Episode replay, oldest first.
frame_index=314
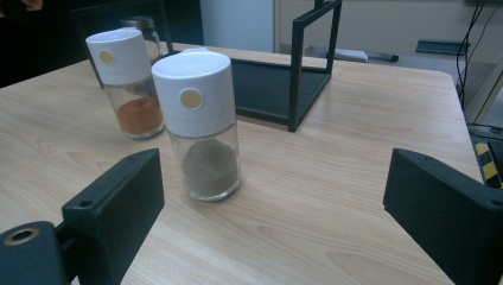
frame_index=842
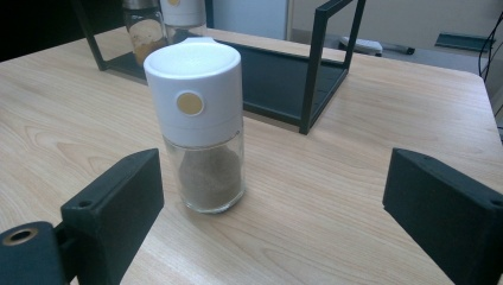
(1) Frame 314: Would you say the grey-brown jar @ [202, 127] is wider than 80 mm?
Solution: No.
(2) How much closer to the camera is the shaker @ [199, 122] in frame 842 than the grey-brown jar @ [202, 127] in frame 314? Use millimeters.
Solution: 41
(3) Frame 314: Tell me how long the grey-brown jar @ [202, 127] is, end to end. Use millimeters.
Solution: 142
